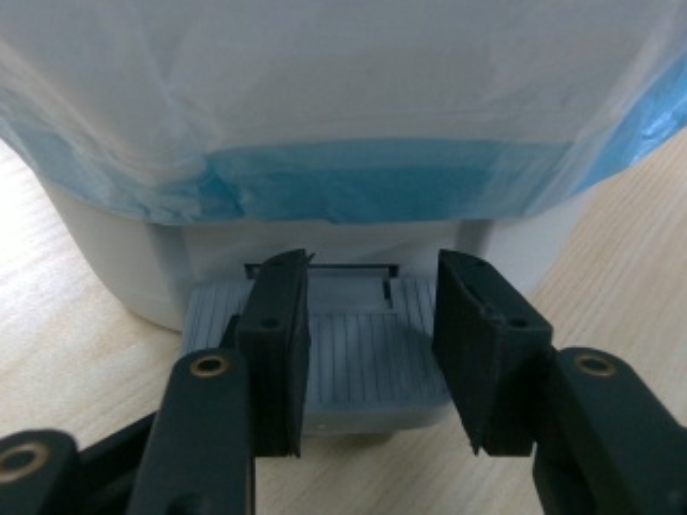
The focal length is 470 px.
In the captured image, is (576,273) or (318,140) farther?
(576,273)

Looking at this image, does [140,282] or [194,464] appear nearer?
[194,464]

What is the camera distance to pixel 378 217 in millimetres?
98

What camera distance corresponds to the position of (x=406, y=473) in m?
0.12

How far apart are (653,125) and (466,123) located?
0.181 ft

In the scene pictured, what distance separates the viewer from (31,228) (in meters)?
0.18

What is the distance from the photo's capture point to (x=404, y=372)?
9.4 centimetres

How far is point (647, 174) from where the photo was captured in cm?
21.6

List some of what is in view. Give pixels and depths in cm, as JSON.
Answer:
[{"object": "grey ribbed pedal", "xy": [366, 363], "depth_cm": 9.5}, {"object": "blue-edged bag liner", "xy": [312, 106], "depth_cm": 6.7}]

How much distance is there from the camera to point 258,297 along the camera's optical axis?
0.08m

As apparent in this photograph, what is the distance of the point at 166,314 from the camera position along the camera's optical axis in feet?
0.44

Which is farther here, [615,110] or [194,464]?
[615,110]

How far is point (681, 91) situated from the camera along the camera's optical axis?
3.83 inches

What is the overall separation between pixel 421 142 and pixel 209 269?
5.8 cm

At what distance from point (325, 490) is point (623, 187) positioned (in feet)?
0.60

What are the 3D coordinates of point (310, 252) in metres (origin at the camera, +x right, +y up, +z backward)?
(-0.007, 0.001, -0.104)

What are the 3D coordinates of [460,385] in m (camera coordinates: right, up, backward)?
(0.021, -0.023, -0.084)

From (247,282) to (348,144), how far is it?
4.8 centimetres
